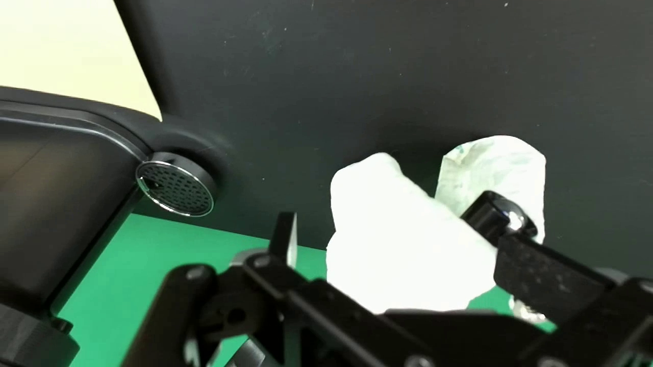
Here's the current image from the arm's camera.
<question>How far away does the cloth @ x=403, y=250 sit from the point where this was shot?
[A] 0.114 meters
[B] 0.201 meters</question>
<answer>[B] 0.201 meters</answer>
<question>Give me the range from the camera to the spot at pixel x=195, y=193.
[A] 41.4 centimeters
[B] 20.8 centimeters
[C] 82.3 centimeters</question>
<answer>[A] 41.4 centimeters</answer>
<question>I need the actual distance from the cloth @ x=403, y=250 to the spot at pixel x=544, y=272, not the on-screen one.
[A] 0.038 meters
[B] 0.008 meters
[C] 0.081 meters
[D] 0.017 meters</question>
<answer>[C] 0.081 meters</answer>
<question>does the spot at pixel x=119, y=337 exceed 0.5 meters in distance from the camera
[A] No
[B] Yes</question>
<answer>[B] Yes</answer>
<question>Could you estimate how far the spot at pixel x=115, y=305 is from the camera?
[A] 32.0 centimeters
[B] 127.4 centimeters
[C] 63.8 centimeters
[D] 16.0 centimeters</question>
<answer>[C] 63.8 centimeters</answer>
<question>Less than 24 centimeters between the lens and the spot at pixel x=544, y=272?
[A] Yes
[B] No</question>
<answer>[A] Yes</answer>
